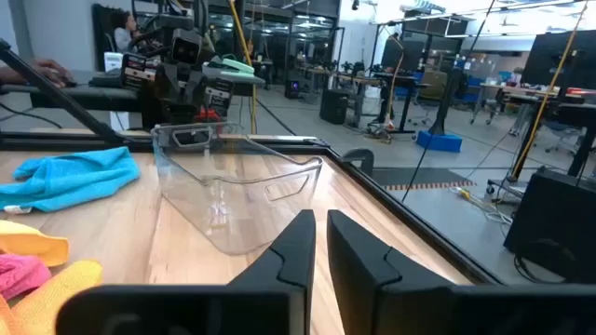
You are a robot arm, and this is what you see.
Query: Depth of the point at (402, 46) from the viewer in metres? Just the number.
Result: 4.37
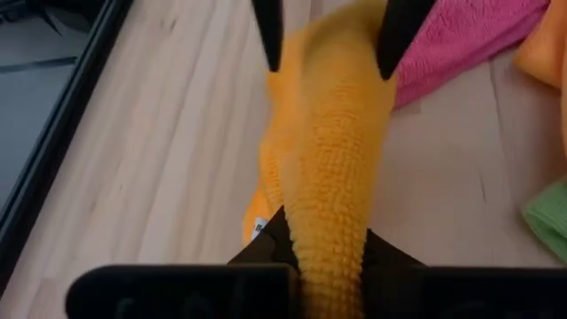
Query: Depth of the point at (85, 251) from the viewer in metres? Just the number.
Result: 0.24
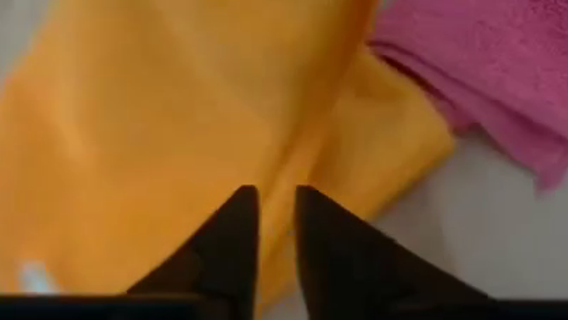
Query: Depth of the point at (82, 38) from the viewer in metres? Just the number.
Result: 0.17
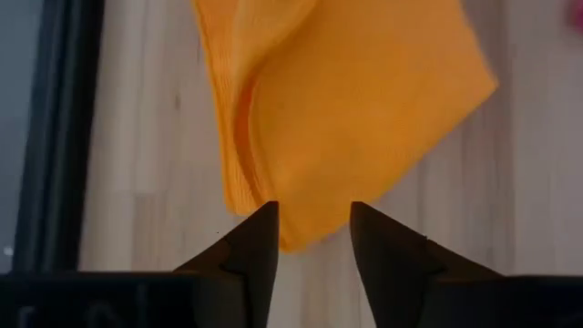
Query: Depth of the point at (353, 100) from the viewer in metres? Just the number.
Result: 0.17
